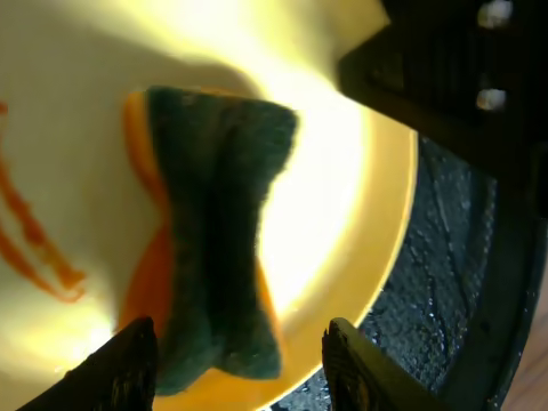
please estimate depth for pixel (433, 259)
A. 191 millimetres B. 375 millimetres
A

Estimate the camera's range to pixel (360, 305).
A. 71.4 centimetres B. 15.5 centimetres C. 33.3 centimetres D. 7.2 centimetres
B

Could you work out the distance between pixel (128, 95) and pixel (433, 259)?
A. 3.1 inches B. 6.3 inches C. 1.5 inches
B

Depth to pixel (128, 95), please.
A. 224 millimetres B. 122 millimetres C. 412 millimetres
B

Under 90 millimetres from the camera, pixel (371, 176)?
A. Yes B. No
B

